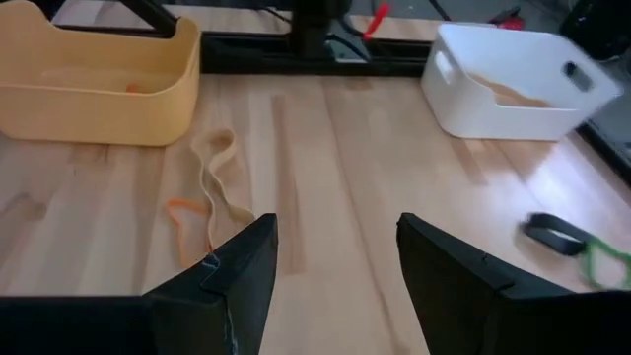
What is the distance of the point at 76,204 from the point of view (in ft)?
0.92

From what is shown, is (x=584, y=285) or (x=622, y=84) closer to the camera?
(x=584, y=285)

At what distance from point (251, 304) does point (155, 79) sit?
1.296ft

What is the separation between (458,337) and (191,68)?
1.059 ft

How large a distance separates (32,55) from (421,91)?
478mm

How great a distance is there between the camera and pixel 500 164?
0.38 metres

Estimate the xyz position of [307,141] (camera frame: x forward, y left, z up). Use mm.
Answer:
(367, 7, 41)

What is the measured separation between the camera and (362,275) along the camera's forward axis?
27.4cm

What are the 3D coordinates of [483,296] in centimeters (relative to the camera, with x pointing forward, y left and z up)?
(6.2, -3.4, -2.4)

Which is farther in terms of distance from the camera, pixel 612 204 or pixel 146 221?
pixel 612 204

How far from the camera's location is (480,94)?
0.35m

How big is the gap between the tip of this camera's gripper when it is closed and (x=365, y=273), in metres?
0.18

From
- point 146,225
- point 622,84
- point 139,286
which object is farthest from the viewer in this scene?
point 622,84

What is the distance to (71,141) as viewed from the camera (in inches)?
12.58

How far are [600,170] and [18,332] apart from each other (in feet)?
1.76

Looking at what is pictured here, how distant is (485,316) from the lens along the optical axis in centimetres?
6.2

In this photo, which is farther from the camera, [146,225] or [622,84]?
[622,84]

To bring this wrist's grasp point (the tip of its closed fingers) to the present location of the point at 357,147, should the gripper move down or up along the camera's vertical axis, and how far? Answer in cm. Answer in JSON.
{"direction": "up", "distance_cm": 5.3}

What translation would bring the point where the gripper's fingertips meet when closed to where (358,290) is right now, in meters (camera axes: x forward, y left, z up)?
(0.156, -0.027, -0.076)

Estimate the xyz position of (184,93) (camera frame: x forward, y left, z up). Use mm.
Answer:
(307, 124, 81)

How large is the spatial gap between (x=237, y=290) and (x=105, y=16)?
1.940 feet

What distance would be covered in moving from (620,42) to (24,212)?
3474 millimetres

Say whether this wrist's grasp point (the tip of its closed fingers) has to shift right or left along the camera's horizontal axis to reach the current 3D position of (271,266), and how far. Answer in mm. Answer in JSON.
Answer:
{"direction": "left", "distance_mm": 22}

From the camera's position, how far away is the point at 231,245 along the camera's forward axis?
0.259 feet

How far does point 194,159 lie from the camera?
1.084ft

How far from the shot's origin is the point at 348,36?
0.45 meters

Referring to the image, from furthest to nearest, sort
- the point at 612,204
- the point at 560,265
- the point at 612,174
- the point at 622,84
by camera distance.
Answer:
the point at 622,84 → the point at 612,174 → the point at 612,204 → the point at 560,265
